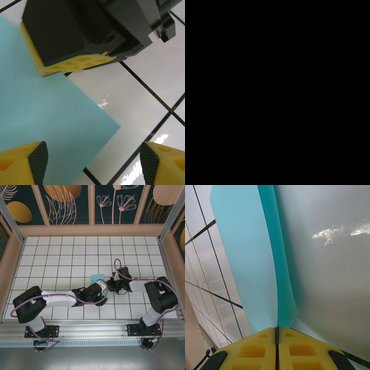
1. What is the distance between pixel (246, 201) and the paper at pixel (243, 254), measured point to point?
roughly 0.045 m
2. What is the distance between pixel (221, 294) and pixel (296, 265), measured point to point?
roughly 0.176 m
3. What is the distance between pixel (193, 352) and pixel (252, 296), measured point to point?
roughly 0.701 m
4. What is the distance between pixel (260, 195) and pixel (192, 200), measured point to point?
roughly 0.155 m
